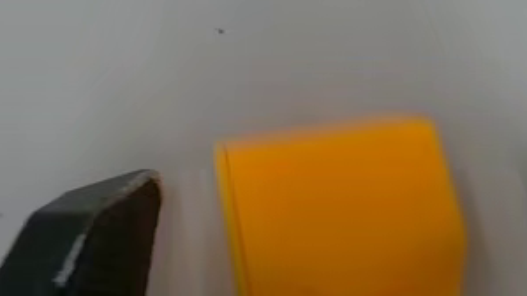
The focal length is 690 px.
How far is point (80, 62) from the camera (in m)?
0.119
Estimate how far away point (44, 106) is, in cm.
11.5
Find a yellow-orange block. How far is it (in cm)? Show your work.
Location: (339, 229)
Opposite edges: (231, 254), (461, 211)
Size in the image = √((461 − 231)² + (254 − 211)²) = 234 px
Actual size ≈ 3.2 cm
Distance from the camera = focal length × actual size / size in the image = 690 × 3.2 / 234 = 9.4 cm
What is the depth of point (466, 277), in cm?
10.3
